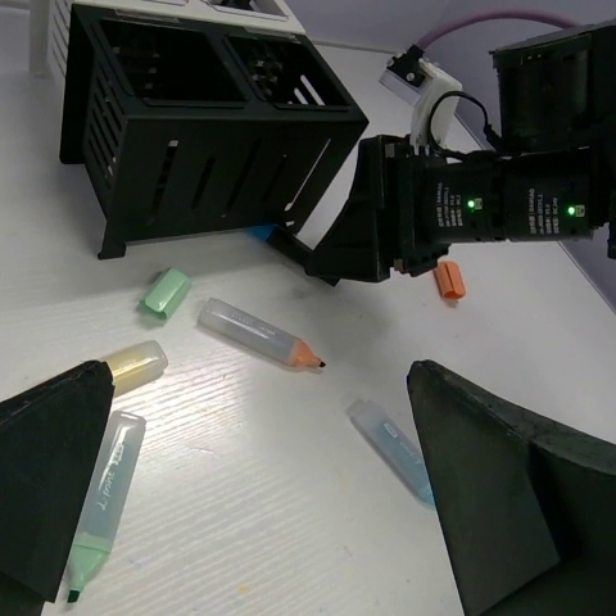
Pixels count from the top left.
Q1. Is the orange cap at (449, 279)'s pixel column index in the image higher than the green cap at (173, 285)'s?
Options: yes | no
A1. yes

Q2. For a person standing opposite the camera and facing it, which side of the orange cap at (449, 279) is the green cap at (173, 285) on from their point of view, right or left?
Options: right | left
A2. right

